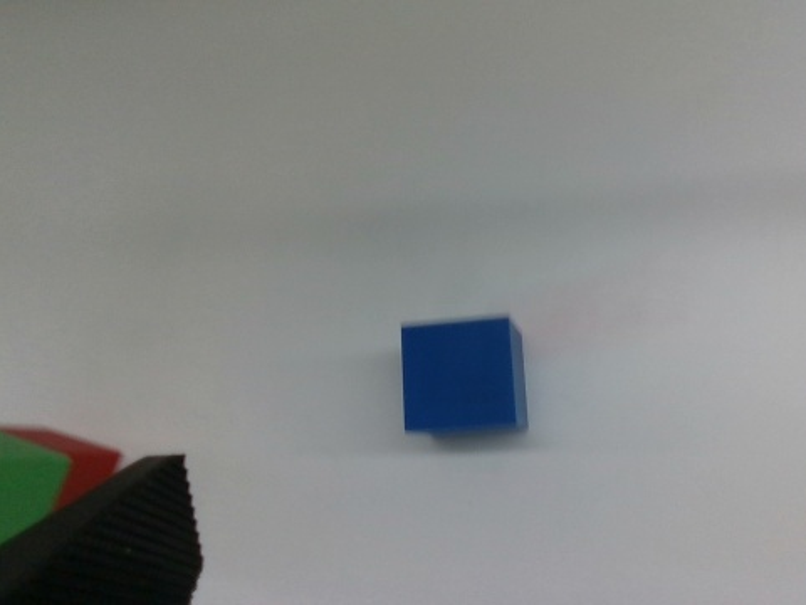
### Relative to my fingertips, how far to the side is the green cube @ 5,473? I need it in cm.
Left by 20.7 cm.

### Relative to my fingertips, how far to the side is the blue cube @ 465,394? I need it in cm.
Left by 1.4 cm.

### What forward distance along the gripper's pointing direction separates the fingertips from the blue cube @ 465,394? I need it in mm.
199 mm.

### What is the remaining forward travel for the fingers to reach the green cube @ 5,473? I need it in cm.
17.5 cm.

